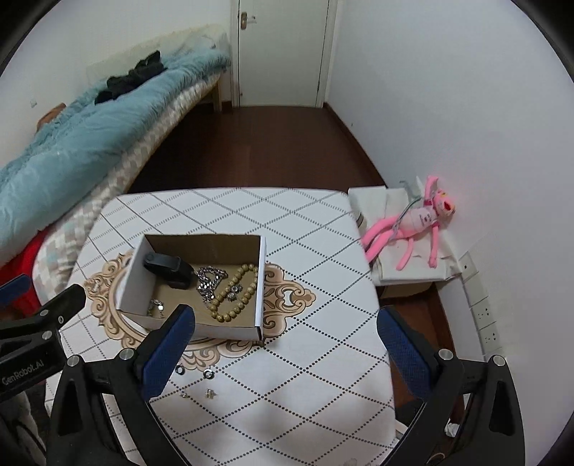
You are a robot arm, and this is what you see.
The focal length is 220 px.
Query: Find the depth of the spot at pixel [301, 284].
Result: 32.0 cm
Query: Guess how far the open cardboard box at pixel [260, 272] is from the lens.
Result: 24.6 cm
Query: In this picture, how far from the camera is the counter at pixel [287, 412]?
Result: 21.1 cm
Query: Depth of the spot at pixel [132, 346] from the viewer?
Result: 23.6 cm
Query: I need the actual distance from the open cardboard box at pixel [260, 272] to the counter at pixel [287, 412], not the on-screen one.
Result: 17.8 cm
